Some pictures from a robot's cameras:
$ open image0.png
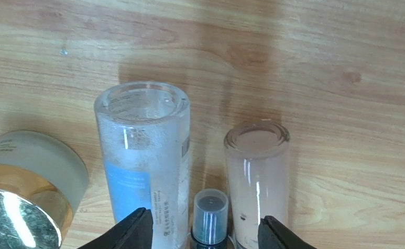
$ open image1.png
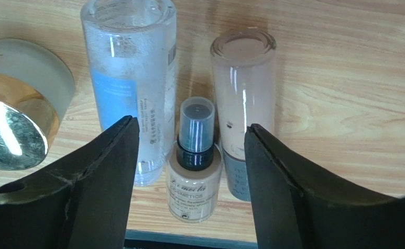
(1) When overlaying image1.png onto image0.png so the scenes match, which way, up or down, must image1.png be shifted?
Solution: down
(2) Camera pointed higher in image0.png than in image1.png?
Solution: yes
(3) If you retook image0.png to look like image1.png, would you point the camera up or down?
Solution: down
